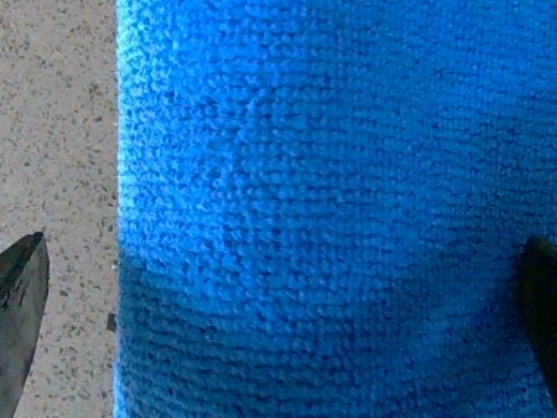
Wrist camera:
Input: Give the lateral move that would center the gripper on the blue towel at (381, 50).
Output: right by 16 millimeters
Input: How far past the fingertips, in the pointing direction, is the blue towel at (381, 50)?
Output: 10 millimeters
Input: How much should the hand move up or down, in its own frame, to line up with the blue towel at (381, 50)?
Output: up by 35 millimeters
